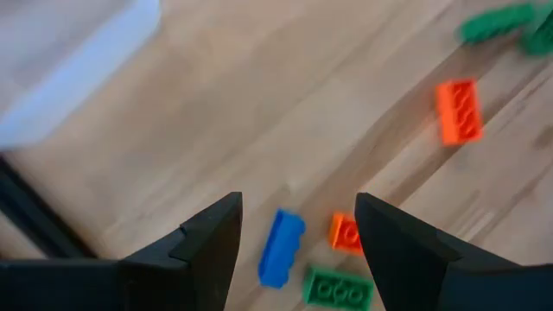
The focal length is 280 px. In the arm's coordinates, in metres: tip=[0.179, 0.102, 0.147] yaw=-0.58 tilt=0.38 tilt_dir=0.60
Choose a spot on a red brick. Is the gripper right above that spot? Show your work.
Red brick: at (344, 233)
Spot straight below the gripper: (263, 177)
Error right in the picture ≈ 0.077 m
Error up in the picture ≈ -0.055 m
Picture right, in the arm's axes = (cos(yaw), sin(yaw)) = (cos(-0.58), sin(-0.58)) = (0.836, -0.548)
Picture up, in the arm's axes = (-sin(yaw), cos(yaw)) = (0.548, 0.836)
Move = error right · picture right + error up · picture up = 0.077 · (0.836, -0.548) + (-0.055) · (0.548, 0.836) = (0.034, -0.088) m
New position = tip + move = (0.179, 0.102) + (0.034, -0.088) = (0.213, 0.014) m
Length of the move = √(0.034² + (-0.088)²) = 0.094 m
Lined up (within 0.02 m)? 0.094 ≥ 0.02, so no
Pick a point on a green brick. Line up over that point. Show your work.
Green brick: at (336, 288)
Spot straight below the gripper: (263, 177)
Error right in the picture ≈ 0.070 m
Error up in the picture ≈ -0.108 m
Picture right, in the arm's axes = (cos(yaw), sin(yaw)) = (cos(-0.58), sin(-0.58)) = (0.836, -0.548)
Picture up, in the arm's axes = (-sin(yaw), cos(yaw)) = (0.548, 0.836)
Move = error right · picture right + error up · picture up = 0.070 · (0.836, -0.548) + (-0.108) · (0.548, 0.836) = (-0.001, -0.129) m
New position = tip + move = (0.179, 0.102) + (-0.001, -0.129) = (0.178, -0.027) m
Length of the move = √((-0.001)² + (-0.129)²) = 0.129 m
Lined up before the move (within 0.02 m)? 0.129 ≥ 0.02, so no
